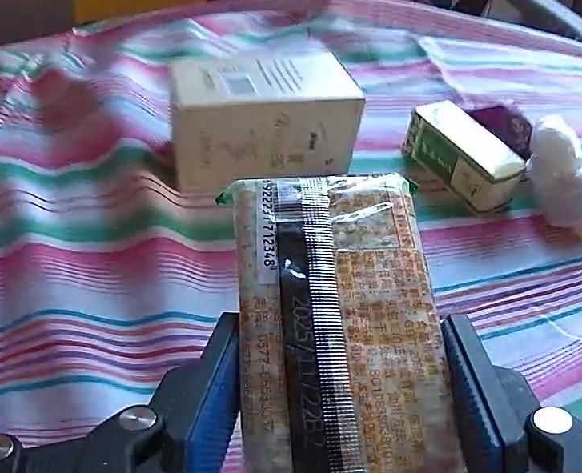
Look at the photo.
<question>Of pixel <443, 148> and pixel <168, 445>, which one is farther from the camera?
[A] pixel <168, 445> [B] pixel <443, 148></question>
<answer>B</answer>
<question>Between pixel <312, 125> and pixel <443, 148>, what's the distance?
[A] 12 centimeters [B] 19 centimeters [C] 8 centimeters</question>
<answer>C</answer>
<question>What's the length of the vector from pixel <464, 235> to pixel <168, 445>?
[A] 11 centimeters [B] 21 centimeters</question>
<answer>B</answer>
